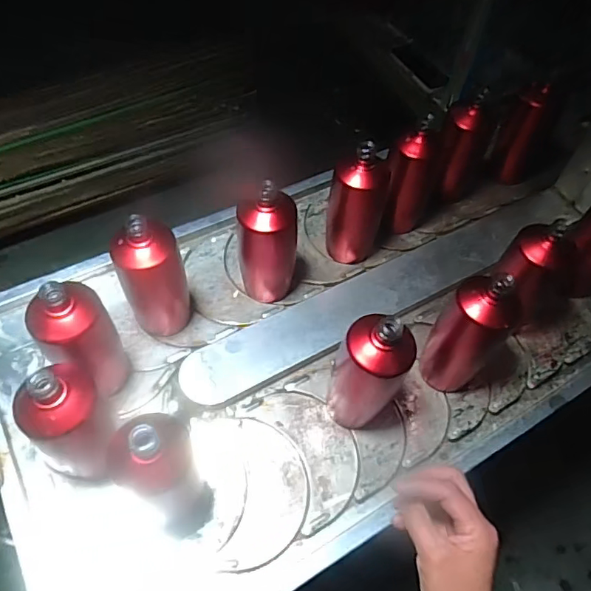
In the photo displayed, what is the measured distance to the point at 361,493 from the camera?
0.636 meters

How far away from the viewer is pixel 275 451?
2.153 feet

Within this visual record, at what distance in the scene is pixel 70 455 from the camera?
56.2 centimetres

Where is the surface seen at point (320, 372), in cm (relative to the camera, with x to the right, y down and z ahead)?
(3.5, 10.9, 72.7)

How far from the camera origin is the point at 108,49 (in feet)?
4.622

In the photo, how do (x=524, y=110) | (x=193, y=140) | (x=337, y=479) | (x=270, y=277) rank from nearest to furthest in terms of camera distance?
1. (x=337, y=479)
2. (x=270, y=277)
3. (x=524, y=110)
4. (x=193, y=140)

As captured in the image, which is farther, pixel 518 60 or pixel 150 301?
pixel 518 60

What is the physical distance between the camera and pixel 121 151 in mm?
1586

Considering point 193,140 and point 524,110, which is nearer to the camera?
point 524,110

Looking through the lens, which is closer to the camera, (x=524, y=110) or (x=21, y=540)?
(x=21, y=540)

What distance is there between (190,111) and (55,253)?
0.634 m

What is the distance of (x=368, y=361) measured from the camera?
1.831 feet

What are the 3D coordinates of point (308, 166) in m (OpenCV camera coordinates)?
(0.048, -0.477, 1.903)

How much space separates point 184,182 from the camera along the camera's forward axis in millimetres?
1737

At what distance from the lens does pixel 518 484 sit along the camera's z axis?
1.295 m

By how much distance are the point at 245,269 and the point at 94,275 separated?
0.233 meters

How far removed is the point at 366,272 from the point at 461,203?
0.251 metres

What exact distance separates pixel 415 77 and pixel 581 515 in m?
1.133

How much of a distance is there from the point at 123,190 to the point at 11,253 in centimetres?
39.9

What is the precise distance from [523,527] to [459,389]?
77.3 cm

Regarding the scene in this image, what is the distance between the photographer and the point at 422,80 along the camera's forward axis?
1143 millimetres

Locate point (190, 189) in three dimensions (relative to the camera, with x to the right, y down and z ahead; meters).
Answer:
(-0.359, -0.362, 1.754)

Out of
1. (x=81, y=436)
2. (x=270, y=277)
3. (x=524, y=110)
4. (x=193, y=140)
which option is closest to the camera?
(x=81, y=436)
